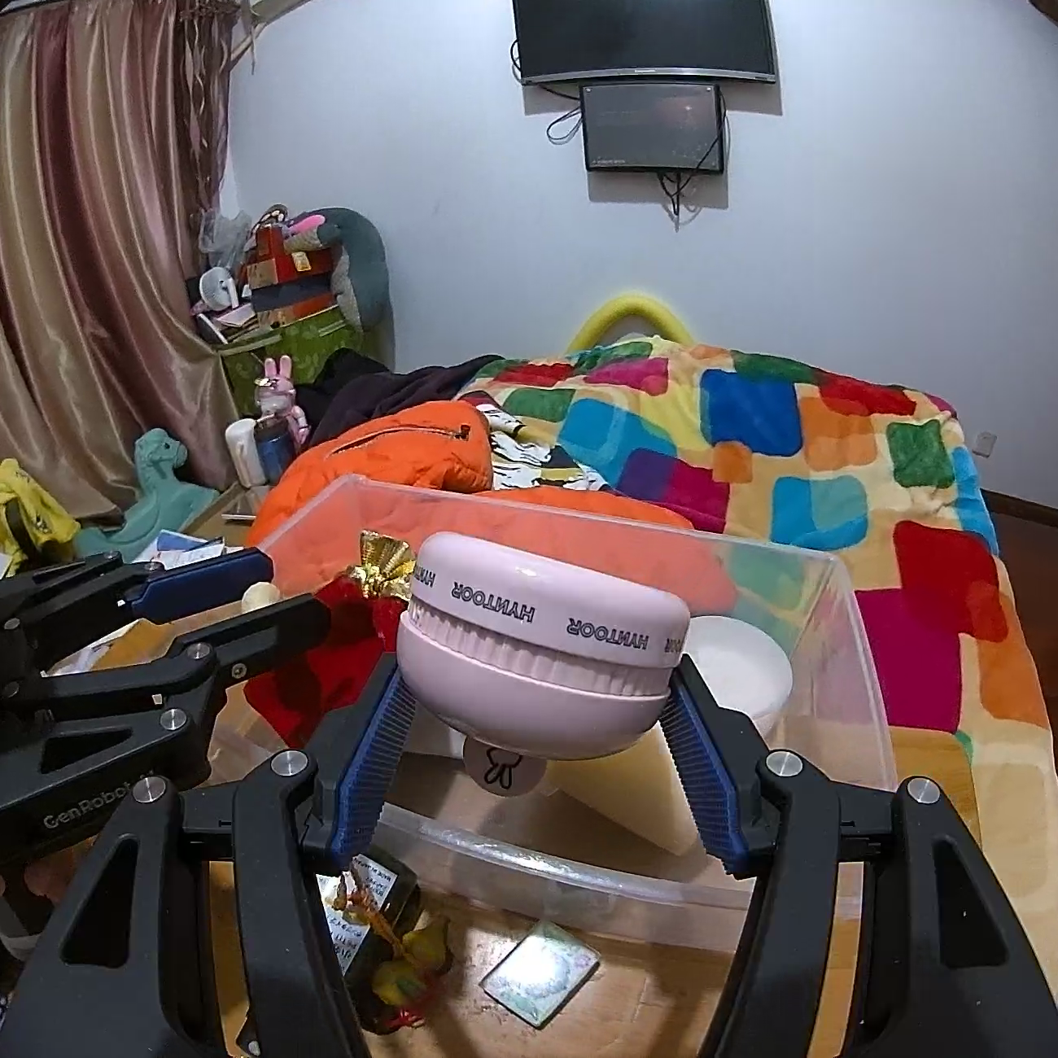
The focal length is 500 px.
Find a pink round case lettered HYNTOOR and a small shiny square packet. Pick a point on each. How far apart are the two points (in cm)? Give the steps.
Pink round case lettered HYNTOOR: pixel (538, 655), depth: about 8.5 cm
Small shiny square packet: pixel (551, 964), depth: about 11.8 cm
Offset across the image: about 11.6 cm
Depth offset = 11.8 - 8.5 = 3.3 cm
Total distance = sqrt(offset across the image^2 + depth offset^2) = sqrt(11.6^2 + 3.3^2) = 12.1 cm
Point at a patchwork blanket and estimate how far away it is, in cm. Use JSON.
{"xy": [759, 446], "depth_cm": 60.9}
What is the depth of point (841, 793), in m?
0.07
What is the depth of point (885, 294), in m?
1.09
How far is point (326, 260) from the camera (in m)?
1.45
